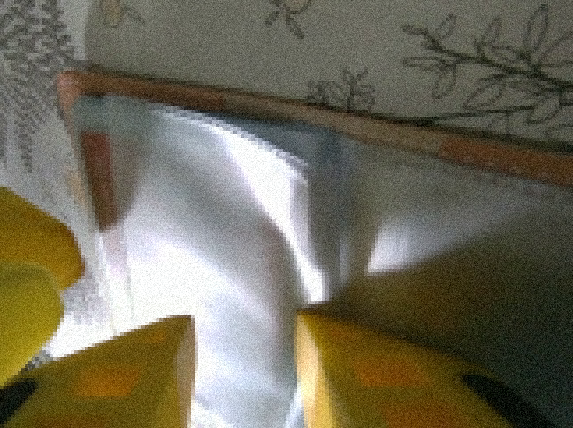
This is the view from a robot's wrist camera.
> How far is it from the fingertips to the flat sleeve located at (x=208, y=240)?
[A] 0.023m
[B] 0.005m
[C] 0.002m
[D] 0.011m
[A]
